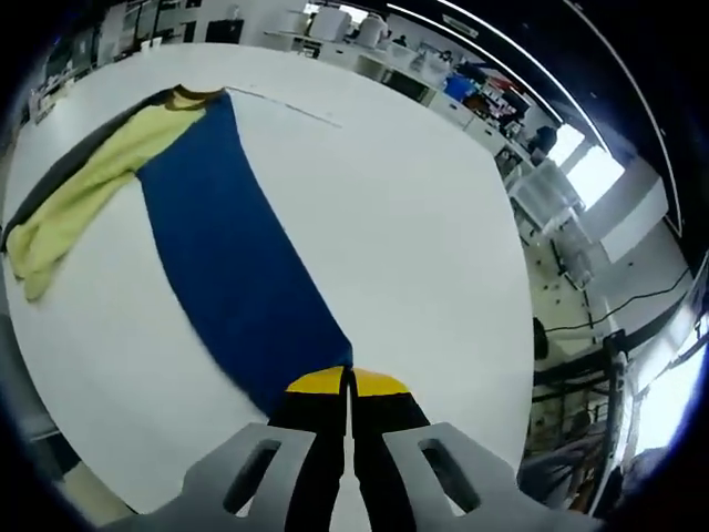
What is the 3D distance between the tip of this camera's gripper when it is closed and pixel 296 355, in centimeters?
5.4

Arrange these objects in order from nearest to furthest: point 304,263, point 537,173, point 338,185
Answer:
point 304,263, point 338,185, point 537,173

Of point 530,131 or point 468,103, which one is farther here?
point 530,131

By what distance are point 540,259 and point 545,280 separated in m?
0.313

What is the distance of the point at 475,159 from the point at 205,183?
711 mm

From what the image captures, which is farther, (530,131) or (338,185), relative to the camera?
(530,131)

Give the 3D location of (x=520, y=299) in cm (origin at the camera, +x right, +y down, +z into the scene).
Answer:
(27.3, 5.4, 30.3)

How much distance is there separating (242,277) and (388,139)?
387 millimetres

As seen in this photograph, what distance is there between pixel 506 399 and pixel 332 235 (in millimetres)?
280

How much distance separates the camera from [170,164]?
0.638 ft

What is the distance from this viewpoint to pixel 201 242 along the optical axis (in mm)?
170

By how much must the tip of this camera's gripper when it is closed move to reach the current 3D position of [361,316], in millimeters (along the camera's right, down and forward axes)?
(-2, -13, 69)

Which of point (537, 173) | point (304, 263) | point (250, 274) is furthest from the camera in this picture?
point (537, 173)

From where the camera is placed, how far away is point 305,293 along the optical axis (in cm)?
17.9

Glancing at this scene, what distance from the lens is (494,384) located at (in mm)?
206

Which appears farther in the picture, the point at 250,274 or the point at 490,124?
the point at 490,124

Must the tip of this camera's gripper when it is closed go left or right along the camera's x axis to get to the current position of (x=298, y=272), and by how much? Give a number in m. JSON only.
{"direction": "left", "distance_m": 0.053}

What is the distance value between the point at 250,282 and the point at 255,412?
0.098 meters

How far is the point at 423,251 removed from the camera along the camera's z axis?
0.270 m

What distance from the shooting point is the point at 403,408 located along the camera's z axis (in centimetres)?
7.1

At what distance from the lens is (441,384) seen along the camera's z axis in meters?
0.187

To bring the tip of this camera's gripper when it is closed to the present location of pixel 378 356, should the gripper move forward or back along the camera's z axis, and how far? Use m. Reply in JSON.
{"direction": "forward", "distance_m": 0.055}

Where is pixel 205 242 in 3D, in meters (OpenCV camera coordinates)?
(-0.122, -0.021, 0.171)

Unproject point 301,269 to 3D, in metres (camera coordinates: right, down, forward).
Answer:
(-0.040, 0.003, 0.190)

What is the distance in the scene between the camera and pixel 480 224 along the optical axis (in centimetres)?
36.5

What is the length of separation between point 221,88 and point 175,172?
1.099 ft

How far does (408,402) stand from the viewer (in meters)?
0.074
